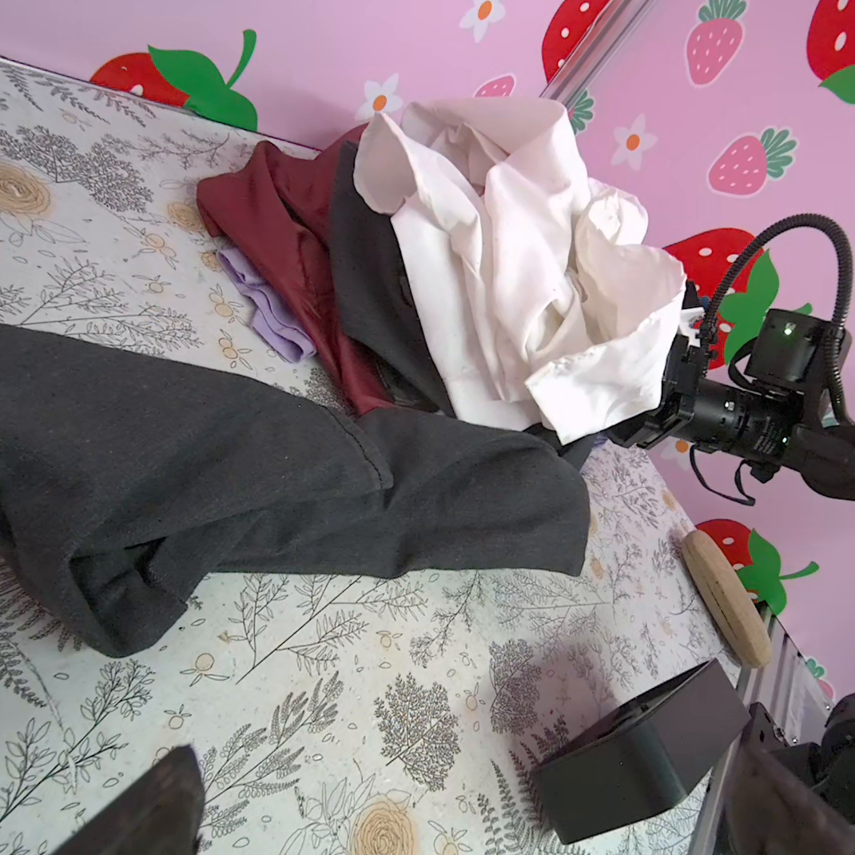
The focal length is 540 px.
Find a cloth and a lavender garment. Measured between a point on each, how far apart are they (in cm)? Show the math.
Cloth: pixel (552, 326), depth ≈ 38.1 cm
Lavender garment: pixel (276, 322), depth ≈ 39.5 cm
Offset across the image ≈ 20.2 cm
Depth offset = 39.5 − 38.1 = 1.4 cm
Straight-line distance = √(offset across the image² + depth offset²) = √(20.2² + 1.4²) = 20.2 cm
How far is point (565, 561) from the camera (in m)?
0.374
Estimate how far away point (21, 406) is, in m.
0.218
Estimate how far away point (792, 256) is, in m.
0.654
